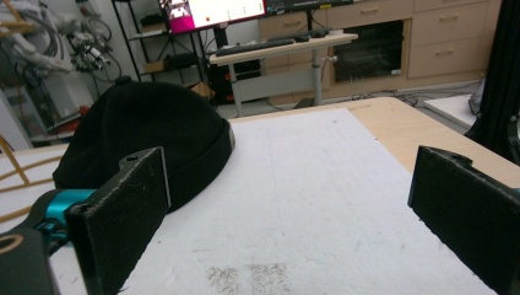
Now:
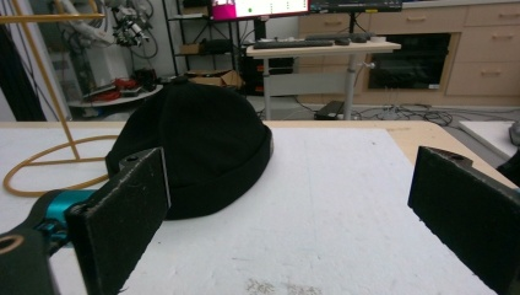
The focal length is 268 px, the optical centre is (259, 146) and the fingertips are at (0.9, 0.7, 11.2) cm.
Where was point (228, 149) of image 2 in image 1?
[183, 144]
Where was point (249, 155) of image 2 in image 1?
[206, 147]
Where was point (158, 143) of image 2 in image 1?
[104, 147]
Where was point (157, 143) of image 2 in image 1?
[103, 147]
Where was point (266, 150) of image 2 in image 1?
[226, 141]
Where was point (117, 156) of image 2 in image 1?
[64, 170]
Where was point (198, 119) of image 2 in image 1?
[147, 118]
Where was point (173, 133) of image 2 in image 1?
[120, 135]
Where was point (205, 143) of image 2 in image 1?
[157, 141]
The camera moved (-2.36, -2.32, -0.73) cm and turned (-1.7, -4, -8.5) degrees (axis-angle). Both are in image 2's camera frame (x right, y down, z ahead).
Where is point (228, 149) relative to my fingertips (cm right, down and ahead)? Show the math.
Match in image 1: (183, 144)
Lens distortion: small
Without the rotation = (183, 144) rotated by (1.7, 4, 8.5) degrees = (204, 127)
Disparity in x = 204 - 228 = -24 px
Pixels from centre = 204 - 259 = -55 px
Depth = (focal length * move right - pixels from centre * move ahead) / disparity = (268 * (-2.36) - (-55) * (-0.73)) / (-24) = (-632.48 - 40.15) / (-24) = -672.63 / (-24) = 28.0 cm
Right of the camera = (x - centre x) * depth / focal length = (228 - 259) * 28.0 / 268 = -3.2 cm
Down from the camera = (y - centre y) * depth / focal length = (149 - 146) * 28.0 / 268 = 0.3 cm
Offset = (right, down, depth) - fingertips = (-3.2, 0.3, 28.0) - (0.9, 0.7, 11.2) = (-4.1, -0.4, 16.8) cm
Is that point where the fingertips would close? no
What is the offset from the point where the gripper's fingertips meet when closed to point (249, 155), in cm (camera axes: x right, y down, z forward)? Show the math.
Match in image 1: (206, 147)
Lens distortion: small
Without the rotation = (206, 147) rotated by (1.7, 4, 8.5) degrees = (226, 133)
Disparity in x = 226 - 249 = -23 px
Pixels from centre = 226 - 259 = -33 px
Depth = (focal length * move right - pixels from centre * move ahead) / disparity = (268 * (-2.36) - (-33) * (-0.73)) / (-23) = (-632.48 - 24.09) / (-23) = -656.57 / (-23) = 28.5 cm
Right of the camera = (x - centre x) * depth / focal length = (249 - 259) * 28.5 / 268 = -1.1 cm
Down from the camera = (y - centre y) * depth / focal length = (155 - 146) * 28.5 / 268 = 1.0 cm
Offset = (right, down, depth) - fingertips = (-1.1, 1.0, 28.5) - (0.9, 0.7, 11.2) = (-2.0, 0.3, 17.3) cm
Is that point where the fingertips would close? no
